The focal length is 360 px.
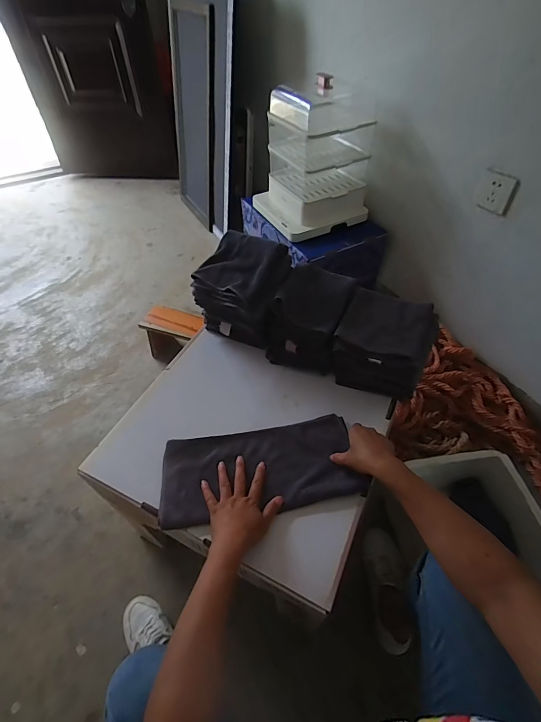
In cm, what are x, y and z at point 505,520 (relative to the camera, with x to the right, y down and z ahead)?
(58.5, 39.9, 88.9)

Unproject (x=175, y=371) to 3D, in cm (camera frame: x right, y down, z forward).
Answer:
(-21.6, 2.4, 81.3)

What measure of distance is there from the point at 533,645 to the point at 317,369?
21.28 inches

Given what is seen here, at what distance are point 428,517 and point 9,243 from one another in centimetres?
249.6

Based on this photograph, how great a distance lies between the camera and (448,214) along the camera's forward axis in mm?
1155

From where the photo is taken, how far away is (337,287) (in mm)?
795

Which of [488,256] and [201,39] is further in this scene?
[201,39]

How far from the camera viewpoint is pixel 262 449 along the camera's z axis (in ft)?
2.238

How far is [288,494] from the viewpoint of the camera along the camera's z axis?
0.624 m

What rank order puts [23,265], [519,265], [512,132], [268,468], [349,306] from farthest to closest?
1. [23,265]
2. [519,265]
3. [512,132]
4. [349,306]
5. [268,468]

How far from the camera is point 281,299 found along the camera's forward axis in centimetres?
73.0

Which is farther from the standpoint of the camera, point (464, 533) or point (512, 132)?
point (512, 132)

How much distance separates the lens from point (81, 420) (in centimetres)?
122.5

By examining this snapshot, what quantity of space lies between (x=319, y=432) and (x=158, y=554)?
58.0cm

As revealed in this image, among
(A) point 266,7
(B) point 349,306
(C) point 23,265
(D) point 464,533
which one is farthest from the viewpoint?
(C) point 23,265

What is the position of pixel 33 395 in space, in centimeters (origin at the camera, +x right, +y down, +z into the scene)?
(-85.9, 12.3, 128.8)

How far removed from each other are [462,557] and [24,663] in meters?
0.972

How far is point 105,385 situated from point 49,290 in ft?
2.463

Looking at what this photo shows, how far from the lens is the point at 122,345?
1.467 m

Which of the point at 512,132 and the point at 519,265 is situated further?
the point at 519,265

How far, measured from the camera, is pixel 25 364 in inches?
54.76

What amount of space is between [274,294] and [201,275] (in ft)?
0.563

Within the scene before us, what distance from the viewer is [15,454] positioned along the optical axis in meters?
1.128
